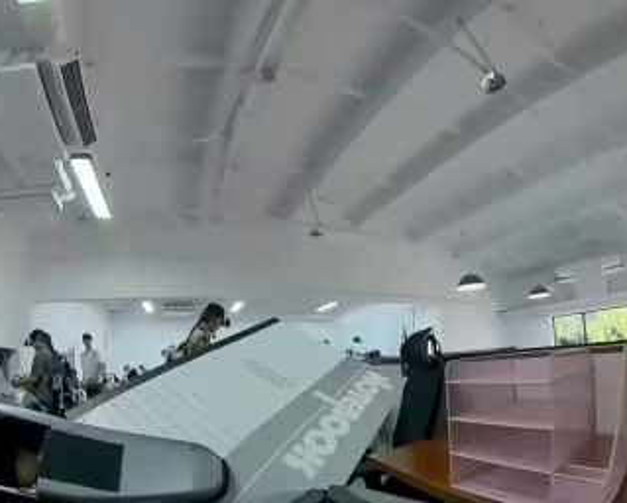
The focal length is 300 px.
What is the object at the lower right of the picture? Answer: A pink organizer with shelves
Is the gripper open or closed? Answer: It's hard to tell, because the gripper's jaws aren't clearly visible here.
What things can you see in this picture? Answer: Notebook, pink shelved organizer, people, ceiling lights, window
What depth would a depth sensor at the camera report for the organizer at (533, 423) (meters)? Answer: 0.38 meters
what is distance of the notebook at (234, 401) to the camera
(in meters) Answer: 0.16 meters
